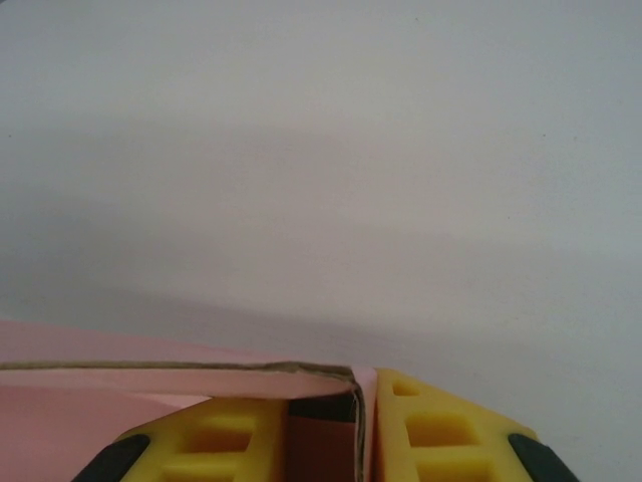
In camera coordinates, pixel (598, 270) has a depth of 8 in.
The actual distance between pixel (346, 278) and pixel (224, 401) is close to 6 in.
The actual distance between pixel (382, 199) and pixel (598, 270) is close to 5 in.
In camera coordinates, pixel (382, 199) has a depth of 10 in.
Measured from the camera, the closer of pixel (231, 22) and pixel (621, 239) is pixel (621, 239).
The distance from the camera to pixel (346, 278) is 9 in.
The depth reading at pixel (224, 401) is 3 in.
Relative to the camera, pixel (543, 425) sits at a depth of 6 in.
